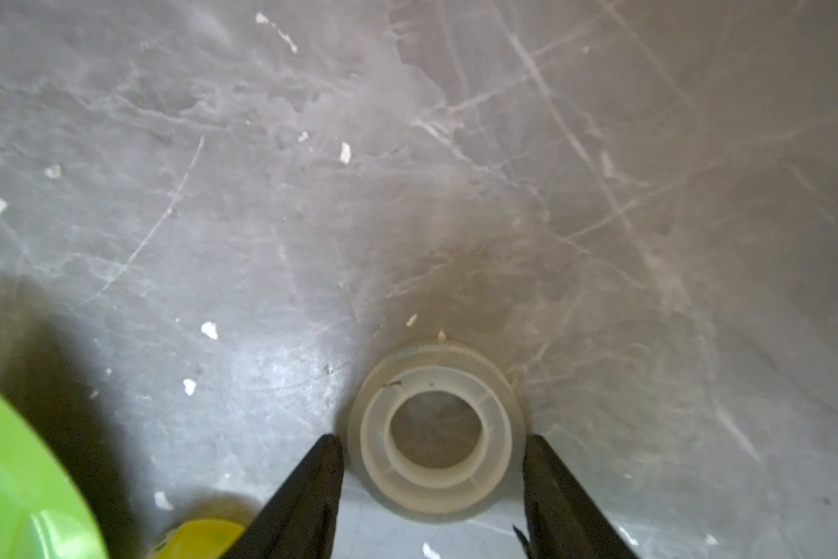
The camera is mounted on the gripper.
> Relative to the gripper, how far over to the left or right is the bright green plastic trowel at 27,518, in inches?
left 4.8
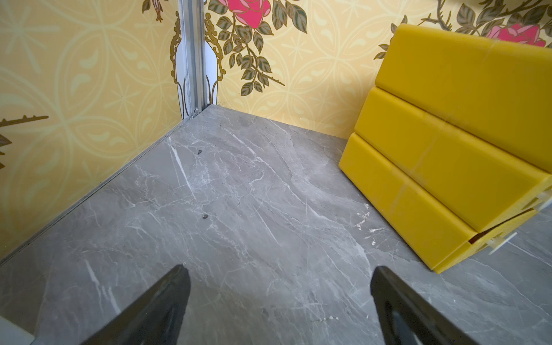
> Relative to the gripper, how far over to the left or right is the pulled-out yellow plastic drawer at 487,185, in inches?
right 7.9
